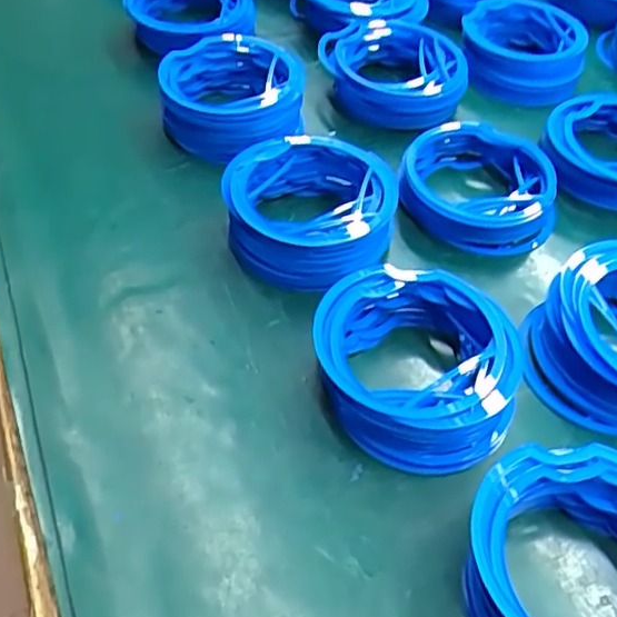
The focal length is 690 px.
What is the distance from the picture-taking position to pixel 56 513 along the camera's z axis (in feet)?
1.011

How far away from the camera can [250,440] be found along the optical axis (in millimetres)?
340

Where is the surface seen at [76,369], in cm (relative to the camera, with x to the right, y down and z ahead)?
(-12.2, 3.2, 36.5)

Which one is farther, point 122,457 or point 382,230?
point 382,230

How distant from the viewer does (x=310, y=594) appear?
0.297m

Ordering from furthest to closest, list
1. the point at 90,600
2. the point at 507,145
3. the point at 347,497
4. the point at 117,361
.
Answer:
1. the point at 507,145
2. the point at 117,361
3. the point at 347,497
4. the point at 90,600

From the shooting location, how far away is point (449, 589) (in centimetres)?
29.8

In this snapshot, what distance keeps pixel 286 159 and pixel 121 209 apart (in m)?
0.109

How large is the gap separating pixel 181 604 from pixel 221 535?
34 millimetres

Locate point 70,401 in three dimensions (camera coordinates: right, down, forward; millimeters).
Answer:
(-120, 47, 350)

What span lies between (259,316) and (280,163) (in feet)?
0.334

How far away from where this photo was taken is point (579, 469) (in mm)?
302

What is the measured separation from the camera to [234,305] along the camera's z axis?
0.391m

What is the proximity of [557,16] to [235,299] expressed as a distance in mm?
371

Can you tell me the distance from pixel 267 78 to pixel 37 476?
316 millimetres

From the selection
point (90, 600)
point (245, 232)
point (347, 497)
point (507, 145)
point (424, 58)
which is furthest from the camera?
point (424, 58)

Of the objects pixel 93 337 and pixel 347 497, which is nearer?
pixel 347 497

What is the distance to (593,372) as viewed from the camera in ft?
1.169

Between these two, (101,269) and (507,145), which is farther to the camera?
(507,145)

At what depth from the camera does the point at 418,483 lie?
1.088ft

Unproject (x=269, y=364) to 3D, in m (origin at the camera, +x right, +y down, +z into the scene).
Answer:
(-0.021, 0.030, 0.373)

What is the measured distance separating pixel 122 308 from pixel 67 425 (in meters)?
0.077

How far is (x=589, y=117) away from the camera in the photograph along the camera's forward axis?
520 millimetres
